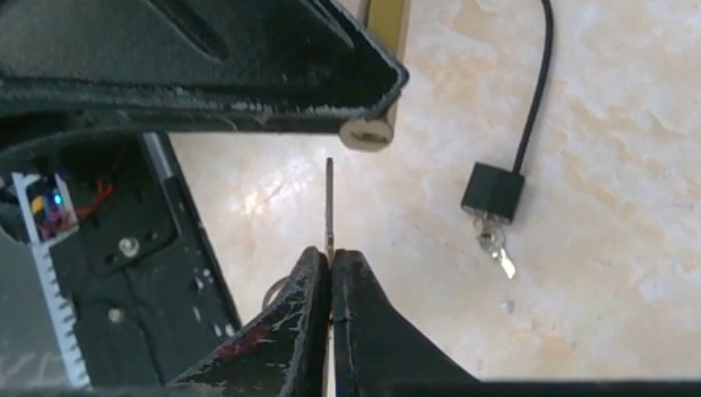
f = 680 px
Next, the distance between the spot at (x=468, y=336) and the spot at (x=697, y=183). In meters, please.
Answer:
I get 0.169 meters.
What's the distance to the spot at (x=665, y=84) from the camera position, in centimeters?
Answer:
43.3 centimeters from the camera.
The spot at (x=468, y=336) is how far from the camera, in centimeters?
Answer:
The spot at (x=468, y=336) sits about 43.1 centimeters away.
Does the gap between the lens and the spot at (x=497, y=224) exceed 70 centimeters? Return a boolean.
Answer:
False
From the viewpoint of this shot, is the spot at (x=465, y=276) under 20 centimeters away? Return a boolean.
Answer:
False
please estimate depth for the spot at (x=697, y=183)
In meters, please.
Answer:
The spot at (x=697, y=183) sits about 0.414 meters away.
